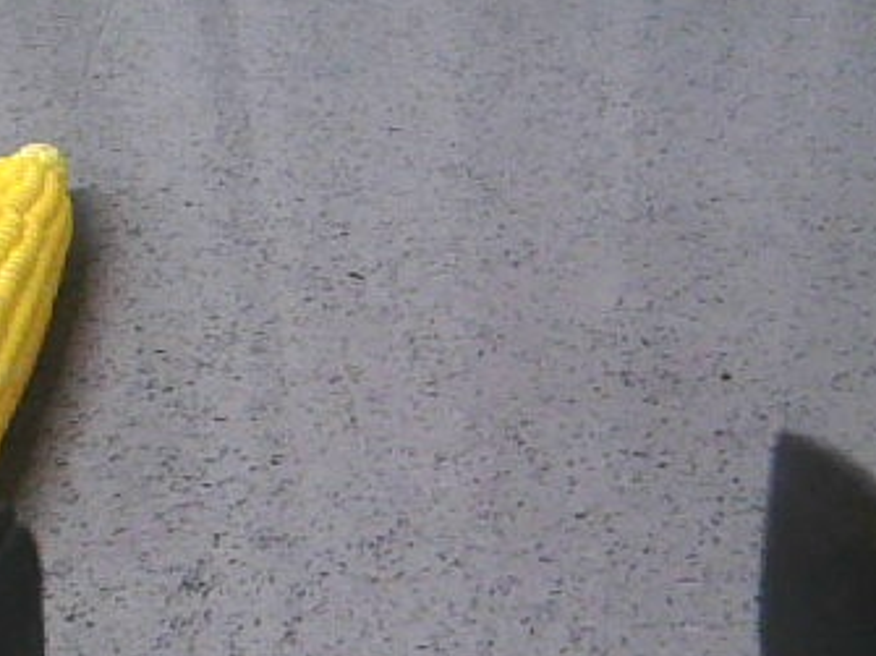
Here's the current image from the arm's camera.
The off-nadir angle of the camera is 50 degrees.
